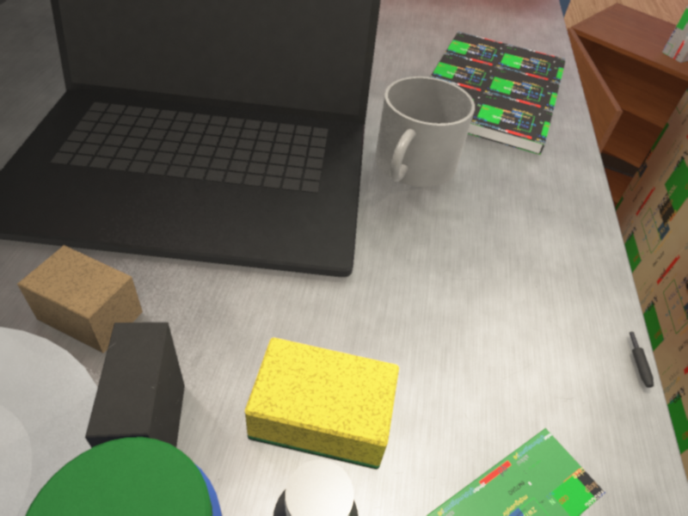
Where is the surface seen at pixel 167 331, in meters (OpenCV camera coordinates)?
(-0.108, 0.045, 0.328)

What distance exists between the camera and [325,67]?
1.925 feet

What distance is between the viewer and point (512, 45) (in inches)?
32.31

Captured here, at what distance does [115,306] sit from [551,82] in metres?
0.614

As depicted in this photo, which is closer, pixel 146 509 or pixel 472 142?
pixel 146 509

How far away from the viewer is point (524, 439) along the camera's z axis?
0.384m

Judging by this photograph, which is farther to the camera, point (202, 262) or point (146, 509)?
point (202, 262)

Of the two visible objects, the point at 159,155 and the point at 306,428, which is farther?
the point at 159,155

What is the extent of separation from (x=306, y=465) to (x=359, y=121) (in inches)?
17.80

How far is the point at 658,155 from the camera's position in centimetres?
117.3

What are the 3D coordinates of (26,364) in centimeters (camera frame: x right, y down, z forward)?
(-22.3, 7.4, 37.6)

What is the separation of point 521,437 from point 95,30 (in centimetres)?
57.7

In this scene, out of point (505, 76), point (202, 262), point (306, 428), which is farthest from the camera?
point (505, 76)

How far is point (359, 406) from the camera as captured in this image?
1.134ft

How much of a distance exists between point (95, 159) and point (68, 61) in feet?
0.492

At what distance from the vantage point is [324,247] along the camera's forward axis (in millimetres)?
479

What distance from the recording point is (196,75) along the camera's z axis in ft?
1.962

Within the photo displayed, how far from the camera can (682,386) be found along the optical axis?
93.7 cm

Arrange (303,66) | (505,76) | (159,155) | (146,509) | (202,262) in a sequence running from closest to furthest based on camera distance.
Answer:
(146,509)
(202,262)
(159,155)
(303,66)
(505,76)

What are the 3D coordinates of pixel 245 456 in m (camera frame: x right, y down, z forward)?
(-0.066, 0.133, 0.358)

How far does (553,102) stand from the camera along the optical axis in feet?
2.238

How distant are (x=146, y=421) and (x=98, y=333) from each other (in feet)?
0.416

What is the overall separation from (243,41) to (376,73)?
0.697 ft
